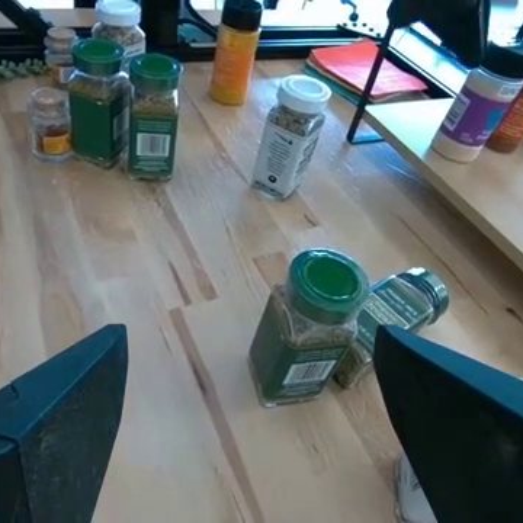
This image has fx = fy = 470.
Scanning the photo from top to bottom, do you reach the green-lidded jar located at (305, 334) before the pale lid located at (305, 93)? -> no
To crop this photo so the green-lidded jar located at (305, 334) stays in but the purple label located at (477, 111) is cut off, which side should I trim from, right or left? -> right
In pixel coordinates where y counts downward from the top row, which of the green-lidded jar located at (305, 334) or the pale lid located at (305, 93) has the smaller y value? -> the pale lid
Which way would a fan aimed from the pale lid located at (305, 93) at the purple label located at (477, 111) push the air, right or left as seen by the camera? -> right
